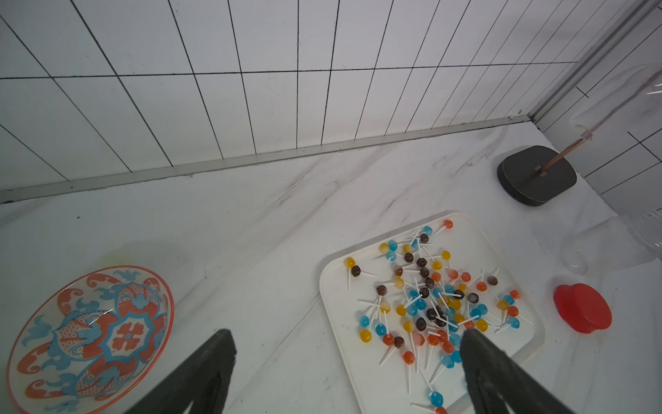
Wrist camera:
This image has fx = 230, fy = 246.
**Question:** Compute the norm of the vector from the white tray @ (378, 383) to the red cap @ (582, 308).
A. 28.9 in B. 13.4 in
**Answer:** B

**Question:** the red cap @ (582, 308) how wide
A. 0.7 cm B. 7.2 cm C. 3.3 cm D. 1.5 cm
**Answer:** B

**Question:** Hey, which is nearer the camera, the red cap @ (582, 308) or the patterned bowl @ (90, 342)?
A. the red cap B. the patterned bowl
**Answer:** B

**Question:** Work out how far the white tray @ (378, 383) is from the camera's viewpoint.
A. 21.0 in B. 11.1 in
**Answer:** B

